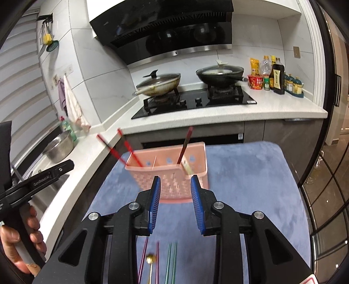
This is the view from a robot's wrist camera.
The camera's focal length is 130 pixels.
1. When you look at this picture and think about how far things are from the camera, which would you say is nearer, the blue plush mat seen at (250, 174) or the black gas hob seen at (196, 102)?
The blue plush mat
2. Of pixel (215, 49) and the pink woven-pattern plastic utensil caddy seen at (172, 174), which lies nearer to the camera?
The pink woven-pattern plastic utensil caddy seen at (172, 174)
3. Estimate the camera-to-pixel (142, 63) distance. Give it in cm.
96.6 cm
